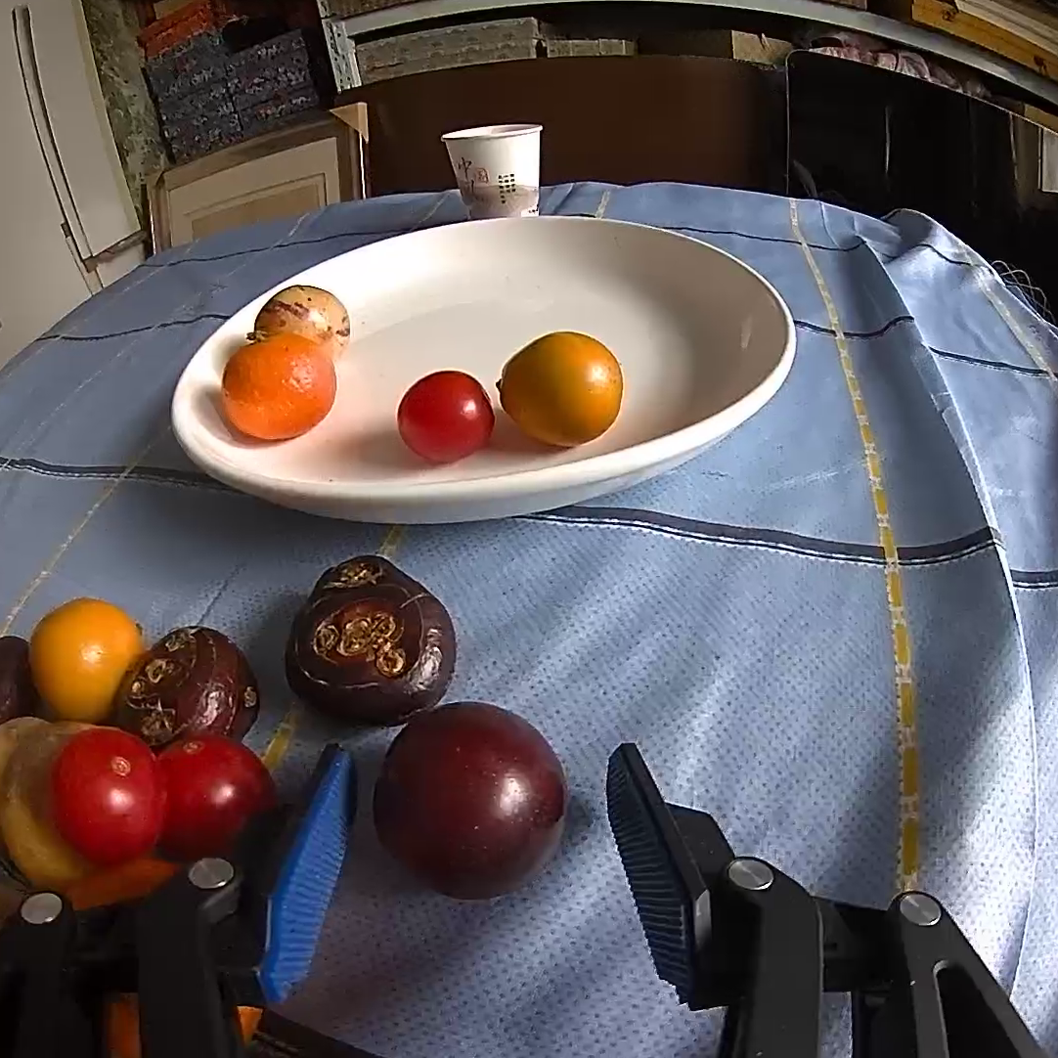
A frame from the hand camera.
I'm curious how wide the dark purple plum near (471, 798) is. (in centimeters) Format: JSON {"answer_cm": 3.7}
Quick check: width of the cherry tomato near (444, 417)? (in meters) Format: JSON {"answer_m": 0.030}
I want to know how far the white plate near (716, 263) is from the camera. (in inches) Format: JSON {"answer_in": 9.3}
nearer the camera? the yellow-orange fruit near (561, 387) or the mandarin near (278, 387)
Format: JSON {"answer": "yellow-orange fruit"}
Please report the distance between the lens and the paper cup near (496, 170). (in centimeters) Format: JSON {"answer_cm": 34.2}
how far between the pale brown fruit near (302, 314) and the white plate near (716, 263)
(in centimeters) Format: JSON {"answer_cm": 19.1}
